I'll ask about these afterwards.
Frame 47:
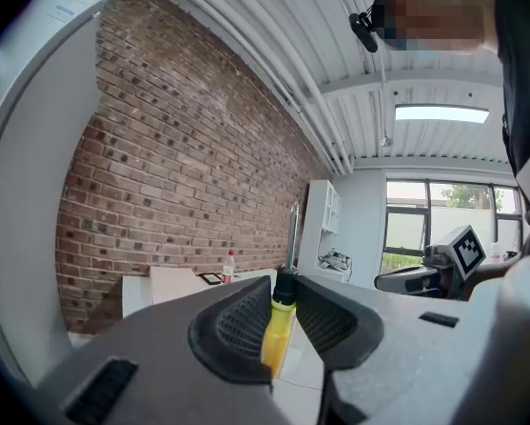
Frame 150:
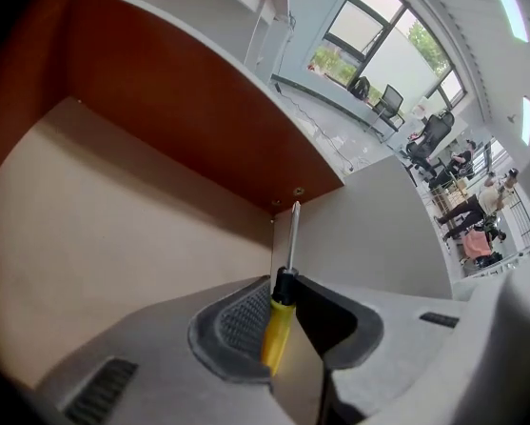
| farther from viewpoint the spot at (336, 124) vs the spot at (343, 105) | spot at (343, 105) |
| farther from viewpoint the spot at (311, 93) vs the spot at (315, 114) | spot at (311, 93) |
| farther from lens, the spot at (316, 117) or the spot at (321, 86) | spot at (321, 86) |
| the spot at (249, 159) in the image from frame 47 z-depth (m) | 1.17 |
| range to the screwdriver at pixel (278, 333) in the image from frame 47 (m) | 0.09 |
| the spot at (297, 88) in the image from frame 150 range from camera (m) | 1.98 |
